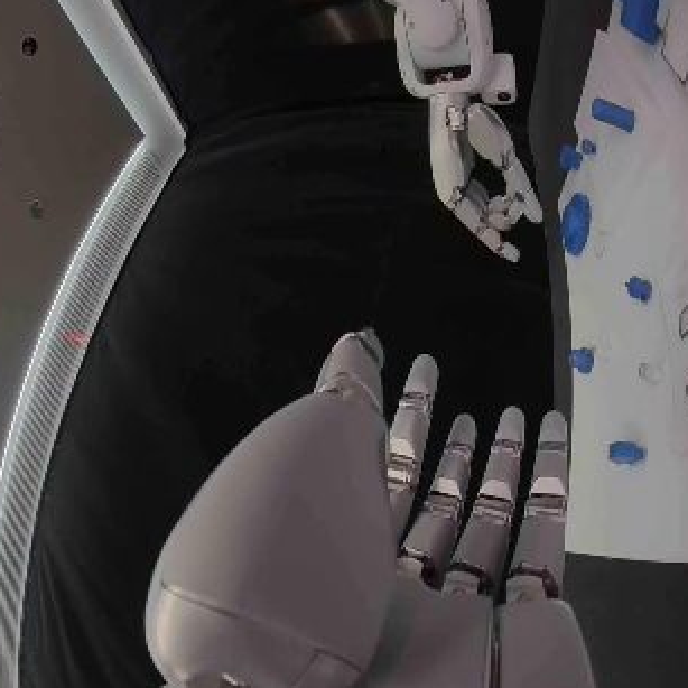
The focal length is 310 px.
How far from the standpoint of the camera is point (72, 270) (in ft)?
3.38

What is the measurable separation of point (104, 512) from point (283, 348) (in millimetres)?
785

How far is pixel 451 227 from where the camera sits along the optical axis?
70.2 centimetres

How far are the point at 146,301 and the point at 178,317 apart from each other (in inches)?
9.27

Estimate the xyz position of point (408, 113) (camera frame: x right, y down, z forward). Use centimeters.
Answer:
(22.2, -63.1, 92.2)

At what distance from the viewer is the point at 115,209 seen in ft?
3.77

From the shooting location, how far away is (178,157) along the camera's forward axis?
134.6 cm

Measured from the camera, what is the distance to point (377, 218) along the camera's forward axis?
0.78 metres

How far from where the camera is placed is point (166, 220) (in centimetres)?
115.7

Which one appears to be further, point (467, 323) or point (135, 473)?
point (135, 473)

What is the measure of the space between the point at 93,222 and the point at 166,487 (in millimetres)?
1104

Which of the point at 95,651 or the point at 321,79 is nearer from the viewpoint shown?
the point at 95,651

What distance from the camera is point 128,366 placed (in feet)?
3.02

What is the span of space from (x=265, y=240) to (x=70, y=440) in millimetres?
1064

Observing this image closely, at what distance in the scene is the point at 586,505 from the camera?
226 mm

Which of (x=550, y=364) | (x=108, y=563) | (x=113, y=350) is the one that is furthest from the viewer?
(x=113, y=350)

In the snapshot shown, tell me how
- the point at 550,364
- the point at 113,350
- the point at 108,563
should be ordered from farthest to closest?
the point at 113,350 > the point at 108,563 > the point at 550,364

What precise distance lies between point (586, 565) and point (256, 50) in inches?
61.74

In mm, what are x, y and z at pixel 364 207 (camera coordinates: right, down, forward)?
(56, -301, 805)

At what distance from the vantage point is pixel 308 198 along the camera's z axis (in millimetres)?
887

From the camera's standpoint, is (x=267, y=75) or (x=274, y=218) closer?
(x=274, y=218)

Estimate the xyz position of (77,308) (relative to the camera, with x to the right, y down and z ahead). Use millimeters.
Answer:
(-1201, -165, 1052)

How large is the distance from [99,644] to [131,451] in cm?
56.6
